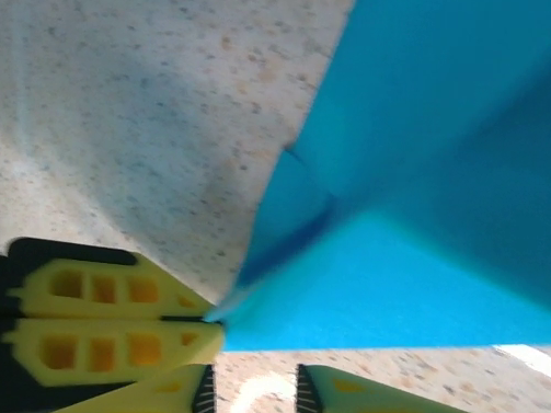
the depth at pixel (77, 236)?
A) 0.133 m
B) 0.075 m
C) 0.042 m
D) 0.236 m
D

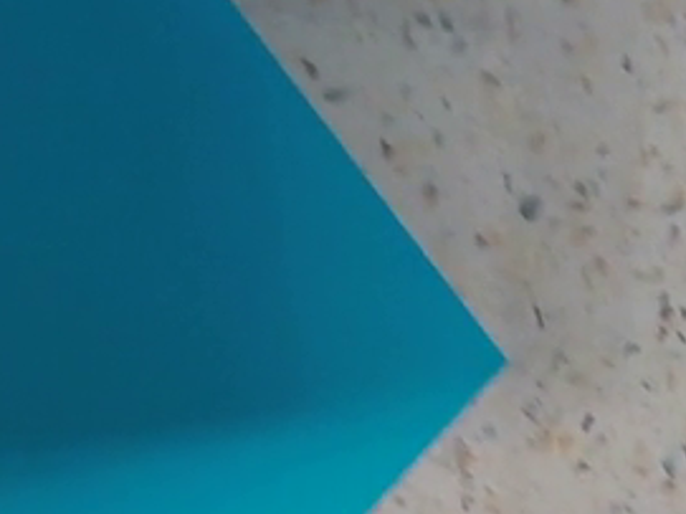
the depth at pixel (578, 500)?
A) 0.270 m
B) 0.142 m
B

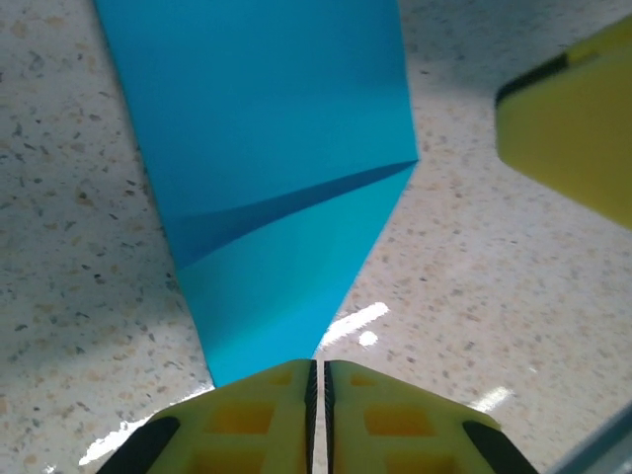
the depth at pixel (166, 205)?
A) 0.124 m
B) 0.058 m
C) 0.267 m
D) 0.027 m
A

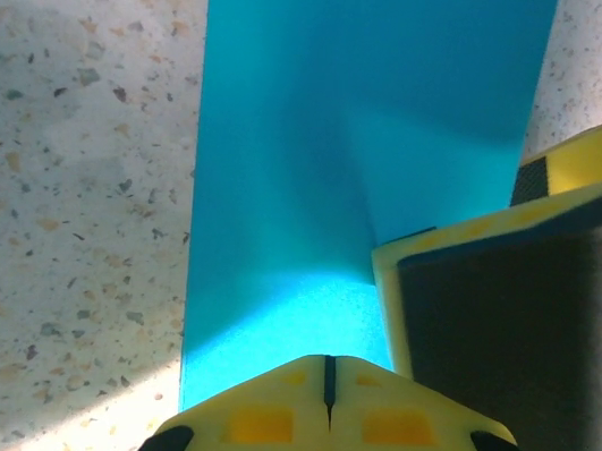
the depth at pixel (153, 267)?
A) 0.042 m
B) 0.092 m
B

